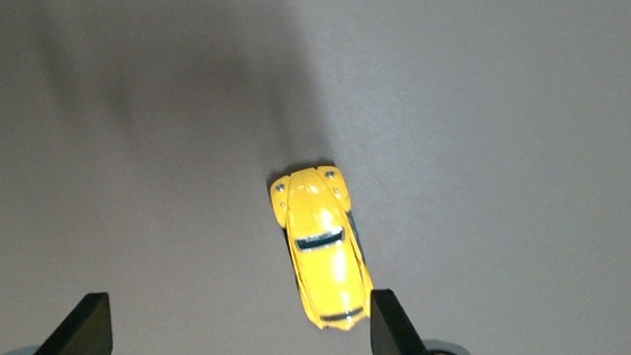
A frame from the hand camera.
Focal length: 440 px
Measured from the fingertips, the car is nine centimetres away.
